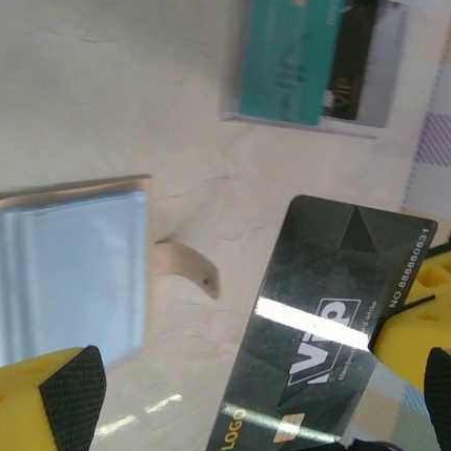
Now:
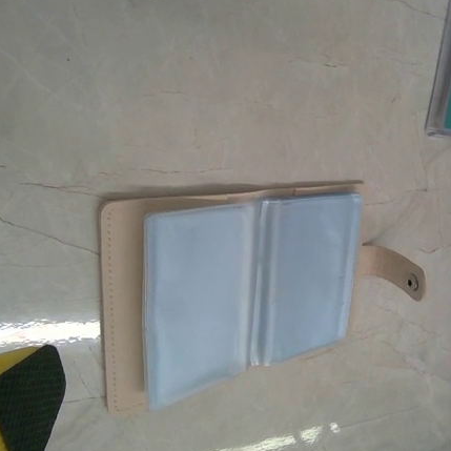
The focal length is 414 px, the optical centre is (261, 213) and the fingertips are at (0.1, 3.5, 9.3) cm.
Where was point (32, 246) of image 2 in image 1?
out of view
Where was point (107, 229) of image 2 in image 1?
out of view
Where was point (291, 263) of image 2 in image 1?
[58, 280]
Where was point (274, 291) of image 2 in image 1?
[40, 315]
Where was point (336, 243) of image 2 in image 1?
[119, 248]
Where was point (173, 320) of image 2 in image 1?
out of view
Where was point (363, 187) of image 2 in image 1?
[150, 182]
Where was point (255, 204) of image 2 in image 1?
out of view
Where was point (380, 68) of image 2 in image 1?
[159, 46]
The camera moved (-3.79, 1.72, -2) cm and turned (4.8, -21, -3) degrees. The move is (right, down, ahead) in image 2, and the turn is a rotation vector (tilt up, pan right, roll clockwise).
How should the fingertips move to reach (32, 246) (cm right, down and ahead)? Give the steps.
Same point in image 1: out of view, so can't triangulate
Estimated depth: about 16.1 cm
Right of the camera = (x - centre x) * depth / focal length = (32 - 261) * 16.1 / 414 = -8.9 cm
Down from the camera = (y - centre y) * depth / focal length = (246 - 213) * 16.1 / 414 = 1.3 cm
From the fingertips = (right, down, depth) - fingertips = (-8.9, 1.3, 16.1) - (0.1, 3.5, 9.3) = (-9.0, -2.2, 6.8) cm
Is that point where the fingertips would close? no
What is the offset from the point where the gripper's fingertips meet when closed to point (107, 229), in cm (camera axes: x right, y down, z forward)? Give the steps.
Same point in image 1: out of view, so can't triangulate
Estimated depth: about 17.4 cm
Right of the camera = (x - centre x) * depth / focal length = (107 - 261) * 17.4 / 414 = -6.5 cm
Down from the camera = (y - centre y) * depth / focal length = (229 - 213) * 17.4 / 414 = 0.7 cm
From the fingertips = (right, down, depth) - fingertips = (-6.5, 0.7, 17.4) - (0.1, 3.5, 9.3) = (-6.6, -2.8, 8.1) cm
Is that point where the fingertips would close? no
